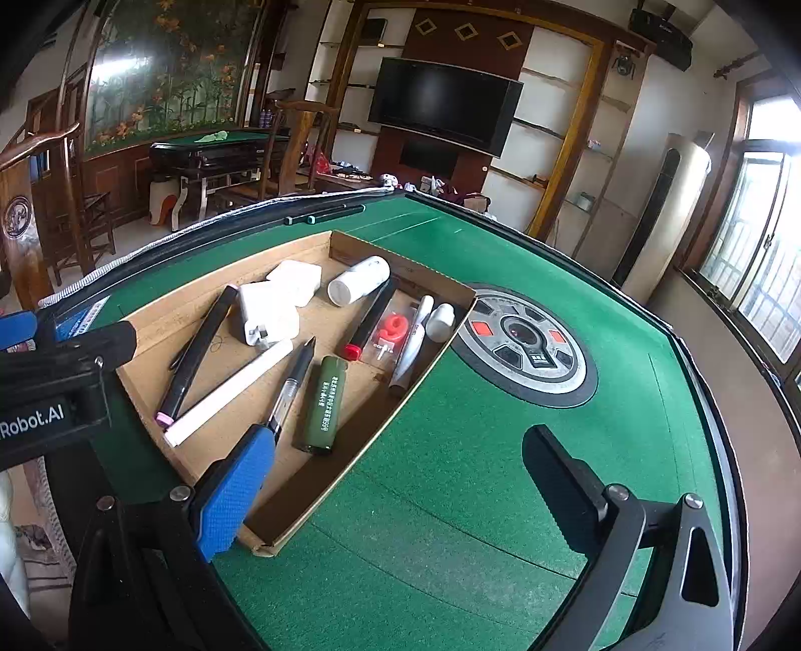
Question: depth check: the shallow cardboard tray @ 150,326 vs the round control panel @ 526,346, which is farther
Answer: the round control panel

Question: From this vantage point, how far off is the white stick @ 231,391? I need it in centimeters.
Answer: approximately 18.8 centimeters

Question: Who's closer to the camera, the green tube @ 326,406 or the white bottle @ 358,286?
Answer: the green tube

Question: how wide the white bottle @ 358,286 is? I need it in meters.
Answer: approximately 0.034 meters

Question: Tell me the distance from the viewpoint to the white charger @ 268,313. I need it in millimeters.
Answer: approximately 231 millimeters

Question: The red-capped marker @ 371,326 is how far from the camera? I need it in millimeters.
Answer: approximately 271 millimeters

